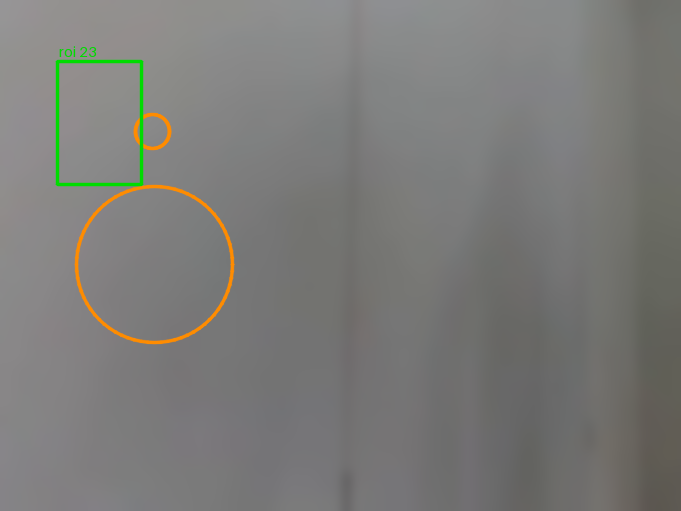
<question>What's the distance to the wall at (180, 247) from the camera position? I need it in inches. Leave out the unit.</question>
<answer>19.0</answer>
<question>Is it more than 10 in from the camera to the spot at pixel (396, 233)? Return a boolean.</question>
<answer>true</answer>
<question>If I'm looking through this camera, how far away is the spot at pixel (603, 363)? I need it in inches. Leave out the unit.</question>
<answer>52.5</answer>
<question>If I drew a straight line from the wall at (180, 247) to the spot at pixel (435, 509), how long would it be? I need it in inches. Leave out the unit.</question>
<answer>17.1</answer>
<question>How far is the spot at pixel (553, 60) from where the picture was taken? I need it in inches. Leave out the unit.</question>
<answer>45.6</answer>
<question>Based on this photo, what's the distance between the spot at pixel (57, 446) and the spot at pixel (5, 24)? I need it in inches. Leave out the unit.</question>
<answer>8.5</answer>
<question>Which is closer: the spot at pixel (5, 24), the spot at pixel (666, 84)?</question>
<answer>spot at pixel (5, 24)</answer>
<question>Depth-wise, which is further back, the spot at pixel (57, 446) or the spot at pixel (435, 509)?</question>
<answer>spot at pixel (435, 509)</answer>
